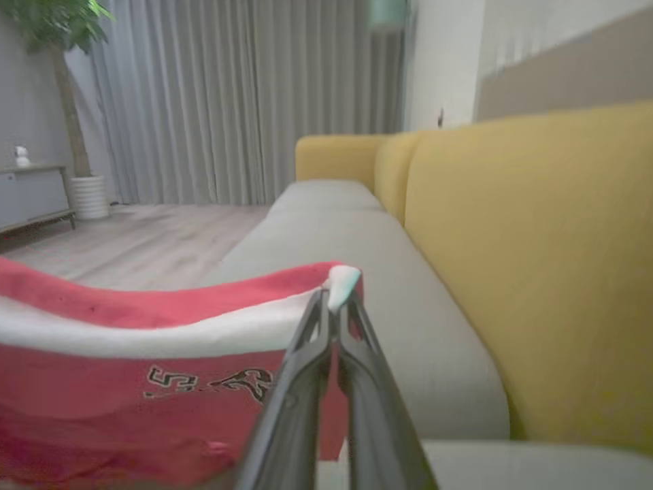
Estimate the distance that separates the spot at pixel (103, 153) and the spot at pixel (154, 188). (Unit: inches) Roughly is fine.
22 in

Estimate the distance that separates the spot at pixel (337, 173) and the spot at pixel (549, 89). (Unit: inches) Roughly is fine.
71 in

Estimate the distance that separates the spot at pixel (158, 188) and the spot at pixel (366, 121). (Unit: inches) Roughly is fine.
91 in

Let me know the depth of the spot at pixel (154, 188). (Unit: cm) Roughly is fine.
369 cm

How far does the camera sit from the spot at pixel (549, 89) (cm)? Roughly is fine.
97 cm

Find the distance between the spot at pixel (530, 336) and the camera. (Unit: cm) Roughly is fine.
45 cm

